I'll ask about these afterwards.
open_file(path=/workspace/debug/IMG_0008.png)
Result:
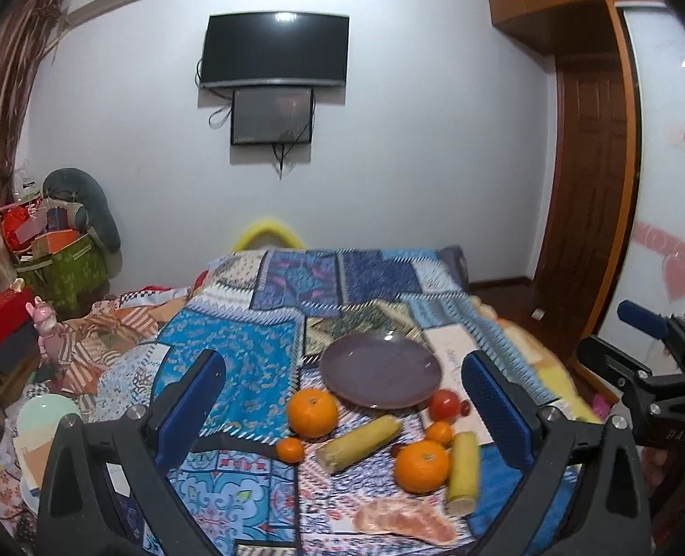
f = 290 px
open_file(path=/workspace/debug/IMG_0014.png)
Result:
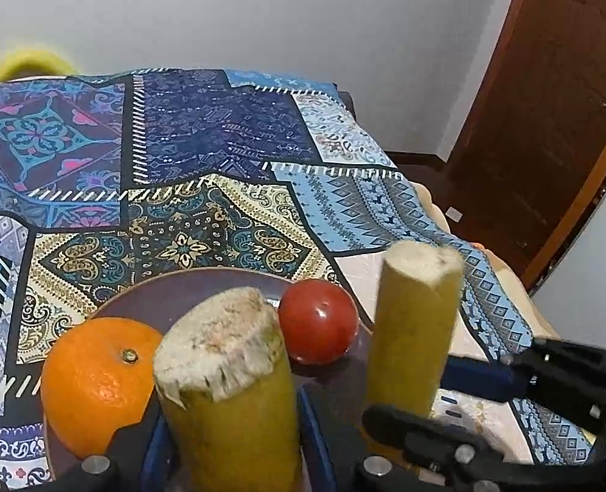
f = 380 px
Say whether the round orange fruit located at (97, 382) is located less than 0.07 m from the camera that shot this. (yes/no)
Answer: No
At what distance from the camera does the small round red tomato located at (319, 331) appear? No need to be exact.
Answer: 0.2 m
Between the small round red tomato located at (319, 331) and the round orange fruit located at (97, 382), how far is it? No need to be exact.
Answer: 0.1 m
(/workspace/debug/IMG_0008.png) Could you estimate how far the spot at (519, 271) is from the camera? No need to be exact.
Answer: 2.1 m
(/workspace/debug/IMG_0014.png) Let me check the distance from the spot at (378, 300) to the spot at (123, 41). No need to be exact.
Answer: 1.2 m
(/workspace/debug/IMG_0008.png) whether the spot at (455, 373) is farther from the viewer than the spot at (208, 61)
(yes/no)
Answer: No
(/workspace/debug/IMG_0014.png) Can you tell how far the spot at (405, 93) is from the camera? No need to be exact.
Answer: 1.7 m
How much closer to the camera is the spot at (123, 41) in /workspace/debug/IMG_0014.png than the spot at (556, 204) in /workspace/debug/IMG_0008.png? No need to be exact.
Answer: 0.8 m
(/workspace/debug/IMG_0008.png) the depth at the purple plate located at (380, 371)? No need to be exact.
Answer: 0.4 m
